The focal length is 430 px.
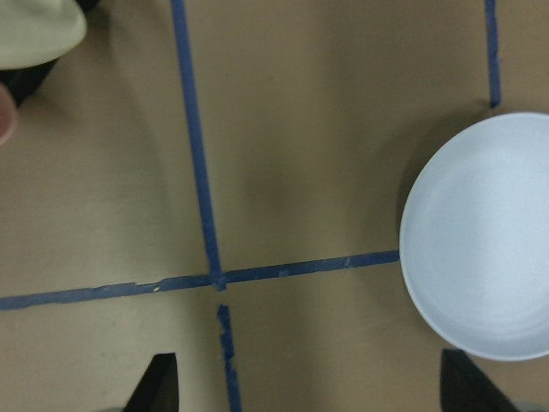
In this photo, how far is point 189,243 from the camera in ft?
1.10

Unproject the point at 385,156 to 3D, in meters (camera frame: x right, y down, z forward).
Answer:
(0.090, -0.040, 0.348)

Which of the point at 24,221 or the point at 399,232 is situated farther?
the point at 399,232

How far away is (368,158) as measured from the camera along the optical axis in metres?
0.35

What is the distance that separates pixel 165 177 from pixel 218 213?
0.05m

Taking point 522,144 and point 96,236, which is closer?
point 96,236

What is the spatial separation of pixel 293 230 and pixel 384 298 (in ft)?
0.32

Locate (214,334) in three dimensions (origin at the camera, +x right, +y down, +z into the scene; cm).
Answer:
(-4.9, 10.4, 34.6)

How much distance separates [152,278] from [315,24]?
234mm

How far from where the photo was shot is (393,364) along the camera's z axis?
0.37m

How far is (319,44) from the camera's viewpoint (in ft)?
1.09

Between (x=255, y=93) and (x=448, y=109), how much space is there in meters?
0.16

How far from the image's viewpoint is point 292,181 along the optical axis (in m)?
0.34

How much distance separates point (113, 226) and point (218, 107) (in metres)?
0.12

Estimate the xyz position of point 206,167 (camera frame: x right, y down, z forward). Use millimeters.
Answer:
(-52, -30, 332)

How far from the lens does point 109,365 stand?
339mm

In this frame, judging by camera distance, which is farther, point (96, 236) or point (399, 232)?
point (399, 232)

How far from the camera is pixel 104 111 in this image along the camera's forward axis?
319mm

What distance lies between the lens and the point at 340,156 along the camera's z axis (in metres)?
0.34

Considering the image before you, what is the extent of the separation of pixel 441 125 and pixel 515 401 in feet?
0.84

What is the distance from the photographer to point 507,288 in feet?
1.22
